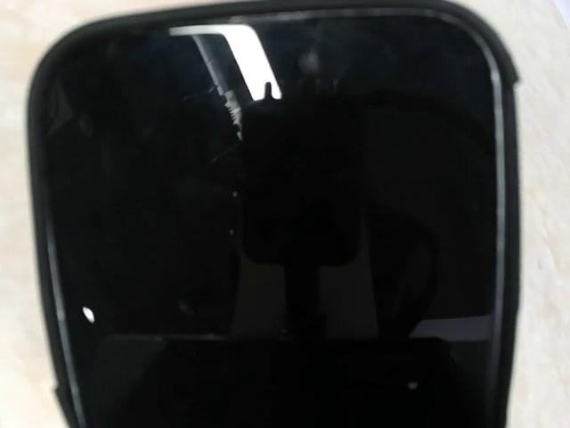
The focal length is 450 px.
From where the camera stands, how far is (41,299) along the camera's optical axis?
179 millimetres

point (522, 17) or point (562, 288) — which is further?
point (522, 17)

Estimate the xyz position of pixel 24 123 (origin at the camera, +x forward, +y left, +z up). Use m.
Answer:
(0.193, 0.119, 0.042)

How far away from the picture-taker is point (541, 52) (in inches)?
15.37

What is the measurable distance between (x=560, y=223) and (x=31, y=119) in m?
0.37

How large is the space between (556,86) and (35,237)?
17.30 inches

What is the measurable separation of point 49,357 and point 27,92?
4.82 inches

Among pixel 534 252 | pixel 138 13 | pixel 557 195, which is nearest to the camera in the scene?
pixel 138 13

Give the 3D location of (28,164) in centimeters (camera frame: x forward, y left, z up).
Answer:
(19.0, 11.4, 2.3)

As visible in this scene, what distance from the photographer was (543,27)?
40.7 cm

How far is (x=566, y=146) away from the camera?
36.5 cm

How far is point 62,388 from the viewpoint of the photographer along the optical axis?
6.80 inches

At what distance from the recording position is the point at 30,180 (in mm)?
189

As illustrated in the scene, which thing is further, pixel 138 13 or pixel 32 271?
pixel 138 13

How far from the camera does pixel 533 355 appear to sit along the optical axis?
284 millimetres

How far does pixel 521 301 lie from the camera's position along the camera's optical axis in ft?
0.95

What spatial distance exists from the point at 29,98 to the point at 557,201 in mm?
377

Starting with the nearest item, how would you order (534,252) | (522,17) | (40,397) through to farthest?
1. (40,397)
2. (534,252)
3. (522,17)

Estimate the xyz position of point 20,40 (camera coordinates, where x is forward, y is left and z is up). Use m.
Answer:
(0.200, 0.130, 0.087)

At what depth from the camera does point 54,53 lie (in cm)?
20.5

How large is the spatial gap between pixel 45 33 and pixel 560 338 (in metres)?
0.39

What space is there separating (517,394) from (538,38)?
0.33 metres

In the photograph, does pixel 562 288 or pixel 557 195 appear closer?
pixel 562 288
